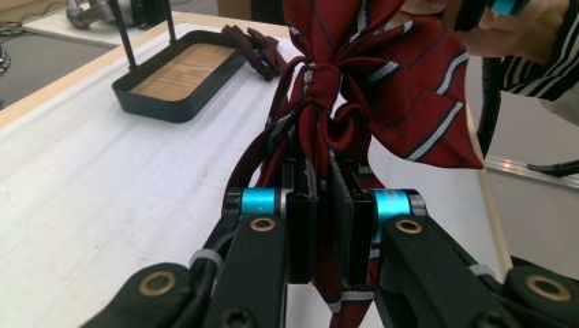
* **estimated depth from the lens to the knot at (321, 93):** 9 cm.
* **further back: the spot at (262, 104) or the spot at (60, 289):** The spot at (262, 104).
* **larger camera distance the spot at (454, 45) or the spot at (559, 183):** The spot at (559, 183).
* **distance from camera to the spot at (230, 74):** 42 cm.
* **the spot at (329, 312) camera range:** 20 cm.
